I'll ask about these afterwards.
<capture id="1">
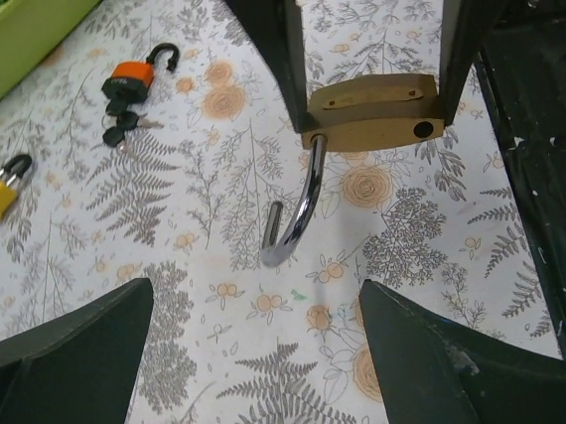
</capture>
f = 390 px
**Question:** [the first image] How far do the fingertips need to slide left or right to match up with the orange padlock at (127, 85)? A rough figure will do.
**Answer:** Left 0.14 m

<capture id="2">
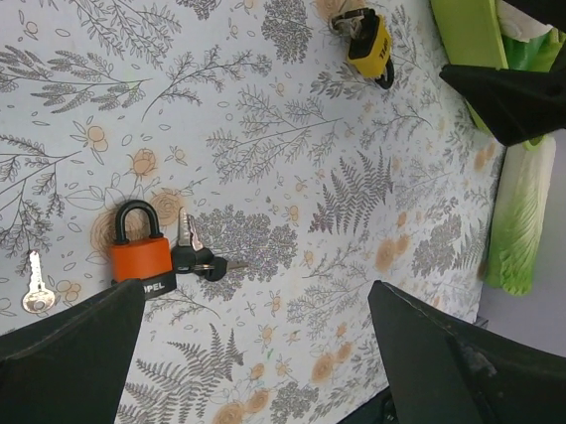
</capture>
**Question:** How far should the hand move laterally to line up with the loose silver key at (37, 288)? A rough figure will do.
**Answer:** Left 0.15 m

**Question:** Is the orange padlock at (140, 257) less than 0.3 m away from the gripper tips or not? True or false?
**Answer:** True

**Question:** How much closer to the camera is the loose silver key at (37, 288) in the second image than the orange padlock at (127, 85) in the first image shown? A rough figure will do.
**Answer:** 0.14 m

